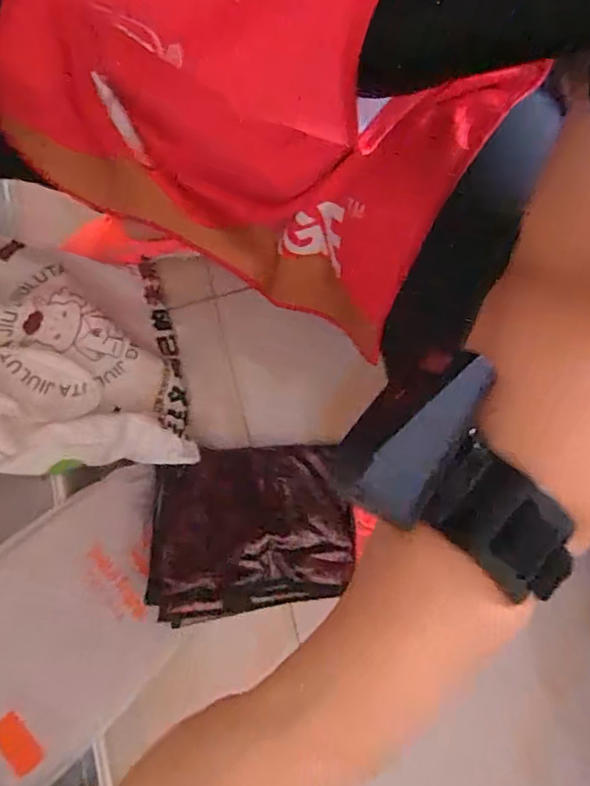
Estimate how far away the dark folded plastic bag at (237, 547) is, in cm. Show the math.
Edge pixels: (151, 535), (355, 535)
Real size: about 25.2 cm
Size in the image = 355 - 151 = 204 px
Focal length: about 540 px
Distance from the camera = focal length * real size / size in the image = 540 * 25.2 / 204 = 66.7 cm
